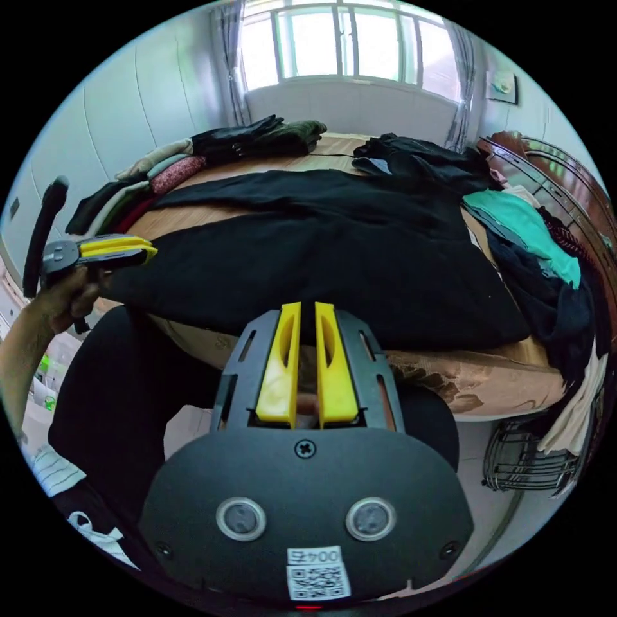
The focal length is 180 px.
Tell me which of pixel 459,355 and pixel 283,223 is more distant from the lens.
Pixel 283,223.
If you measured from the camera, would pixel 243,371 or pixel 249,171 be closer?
Pixel 243,371.
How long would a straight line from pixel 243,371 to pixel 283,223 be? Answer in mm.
Approximately 284 mm.
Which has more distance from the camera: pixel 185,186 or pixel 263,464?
Pixel 185,186.
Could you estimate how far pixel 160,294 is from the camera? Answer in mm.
Approximately 231 mm.
